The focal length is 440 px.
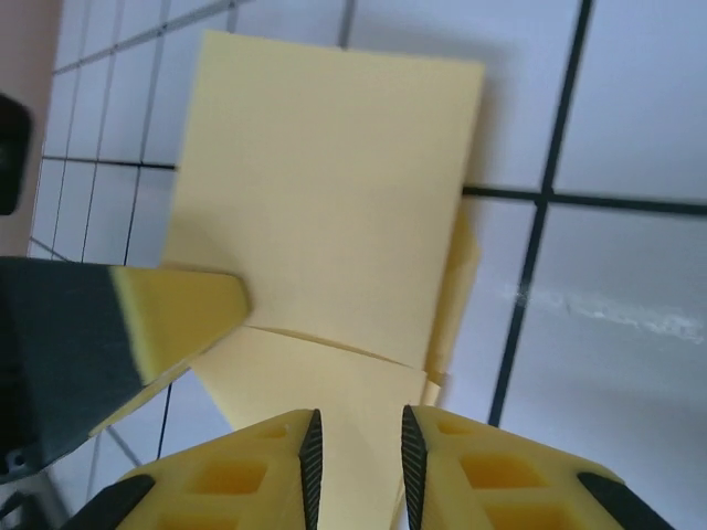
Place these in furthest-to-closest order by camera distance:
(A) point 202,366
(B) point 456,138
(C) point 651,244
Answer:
(A) point 202,366 > (B) point 456,138 > (C) point 651,244

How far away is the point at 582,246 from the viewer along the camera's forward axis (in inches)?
4.72

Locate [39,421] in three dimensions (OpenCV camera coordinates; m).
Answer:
(-0.088, 0.042, 0.121)

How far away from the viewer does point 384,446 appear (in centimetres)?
15.3

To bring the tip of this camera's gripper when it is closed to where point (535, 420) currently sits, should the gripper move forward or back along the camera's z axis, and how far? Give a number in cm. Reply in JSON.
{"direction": "forward", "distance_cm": 3.2}

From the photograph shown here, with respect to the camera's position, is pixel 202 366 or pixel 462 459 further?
pixel 202 366

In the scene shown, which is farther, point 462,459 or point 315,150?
point 315,150

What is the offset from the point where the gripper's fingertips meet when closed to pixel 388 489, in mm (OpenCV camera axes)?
(10, 43, 60)

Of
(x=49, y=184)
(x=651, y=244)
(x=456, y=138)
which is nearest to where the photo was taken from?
(x=651, y=244)

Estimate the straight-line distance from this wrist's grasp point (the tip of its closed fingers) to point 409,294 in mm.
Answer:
60

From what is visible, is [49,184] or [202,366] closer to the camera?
[202,366]

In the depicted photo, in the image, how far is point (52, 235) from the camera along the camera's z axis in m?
0.47

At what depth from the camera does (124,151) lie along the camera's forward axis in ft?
1.15

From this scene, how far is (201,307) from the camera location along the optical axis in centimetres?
13.5

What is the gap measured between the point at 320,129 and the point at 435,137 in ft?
0.13

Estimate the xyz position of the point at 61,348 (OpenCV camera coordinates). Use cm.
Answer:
(-8.1, 2.2, 12.0)

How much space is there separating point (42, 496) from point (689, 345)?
528 mm

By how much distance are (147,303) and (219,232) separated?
0.04 m

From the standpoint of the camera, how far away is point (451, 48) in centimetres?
15.3

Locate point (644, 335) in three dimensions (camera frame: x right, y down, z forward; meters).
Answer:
(0.074, 0.017, 0.109)

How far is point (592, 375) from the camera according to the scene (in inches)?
4.57

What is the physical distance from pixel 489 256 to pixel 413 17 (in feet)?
0.32

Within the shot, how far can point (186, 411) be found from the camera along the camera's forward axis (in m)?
0.26

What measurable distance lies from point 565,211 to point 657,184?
23 millimetres

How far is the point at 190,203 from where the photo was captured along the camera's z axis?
0.533 feet

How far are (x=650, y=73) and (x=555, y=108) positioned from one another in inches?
0.93

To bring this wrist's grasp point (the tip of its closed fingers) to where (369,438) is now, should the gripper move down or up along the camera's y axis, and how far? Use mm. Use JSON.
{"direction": "down", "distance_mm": 26}
